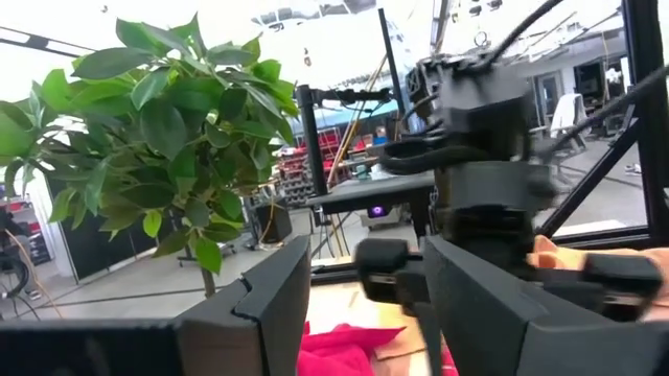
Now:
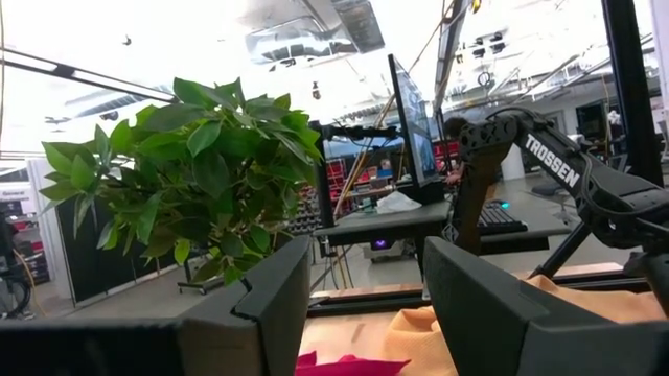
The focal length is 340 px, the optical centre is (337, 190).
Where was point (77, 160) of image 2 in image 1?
[4, 120]
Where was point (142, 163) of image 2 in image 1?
[90, 124]
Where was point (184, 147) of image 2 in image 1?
[129, 100]
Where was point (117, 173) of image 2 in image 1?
[64, 138]
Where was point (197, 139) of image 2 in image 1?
[142, 89]
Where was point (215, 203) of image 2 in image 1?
[171, 165]
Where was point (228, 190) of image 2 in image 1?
[187, 150]
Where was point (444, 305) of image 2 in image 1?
on the gripper
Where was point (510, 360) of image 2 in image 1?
on the gripper
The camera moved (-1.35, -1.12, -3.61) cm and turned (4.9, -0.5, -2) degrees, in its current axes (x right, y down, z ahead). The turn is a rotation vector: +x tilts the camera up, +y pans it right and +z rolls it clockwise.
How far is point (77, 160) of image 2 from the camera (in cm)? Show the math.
Match in image 1: (4, 120)
Lens distortion: small
Without the rotation = (4, 120) rotated by (-4.9, 0.5, 2) degrees = (17, 139)
Parallax in x = 17 - 77 = -60 px
Pixels from centre = 17 - 337 = -320 px
Depth = (focal length * move right - pixels from centre * move ahead) / parallax = (340 * (-1.35) - (-320) * (-3.61)) / (-60) = (-459 - 1155.2) / (-60) = -1614.2 / (-60) = 26.9 cm
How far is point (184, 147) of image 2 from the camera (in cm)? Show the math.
Match in image 1: (129, 100)
Lens distortion: small
Without the rotation = (129, 100) rotated by (-4.9, 0.5, 2) degrees = (140, 124)
Parallax in x = 140 - 184 = -44 px
Pixels from centre = 140 - 337 = -197 px
Depth = (focal length * move right - pixels from centre * move ahead) / parallax = (340 * (-1.35) - (-197) * (-3.61)) / (-44) = (-459 - 711.17) / (-44) = -1170.17 / (-44) = 26.6 cm
